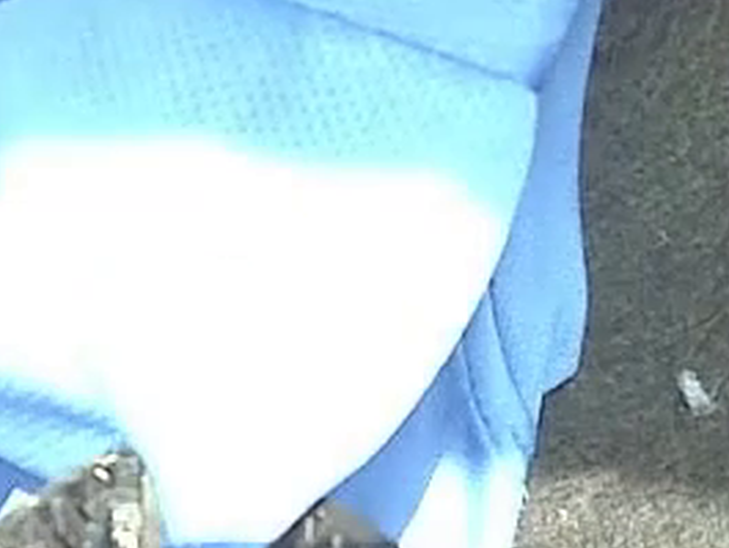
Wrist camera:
Prompt: Give the depth of pixel (711, 428) relative to the camera. Use cm.
Response: 23.6cm

Prompt: Pixel (306, 519): more than 20cm from the lens or not? Write 1 for yes and 0 for no.
Response: 0

Prompt: Checking: how far is pixel (722, 486) from my camera right now, in cm?
Response: 23.7cm

Prompt: What distance is pixel (713, 133) from the camera at, in cm?
Response: 22.8cm

Prompt: Pixel (645, 519) is how far from the camera, in cm?
Response: 23.6cm

Prompt: How far does the camera sit from pixel (700, 543), in cm?
Response: 23.8cm

